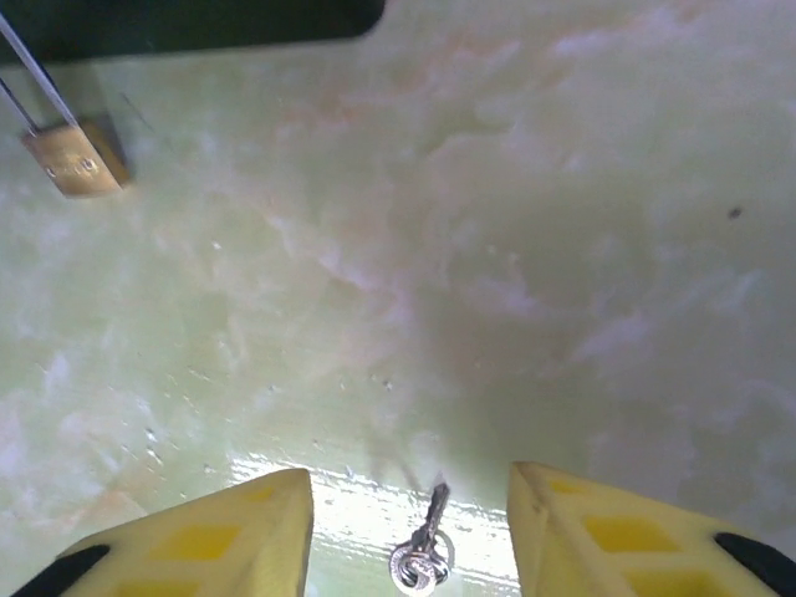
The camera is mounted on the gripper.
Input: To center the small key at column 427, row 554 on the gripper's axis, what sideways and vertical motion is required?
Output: 0.6 centimetres right and 6.1 centimetres down in the gripper frame.
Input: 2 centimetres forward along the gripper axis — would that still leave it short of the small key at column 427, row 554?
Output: Yes.
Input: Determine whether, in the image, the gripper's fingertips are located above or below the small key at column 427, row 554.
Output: In the image, the gripper's fingertips are above the small key at column 427, row 554.
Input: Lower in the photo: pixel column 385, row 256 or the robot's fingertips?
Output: The robot's fingertips are lower in the photo.
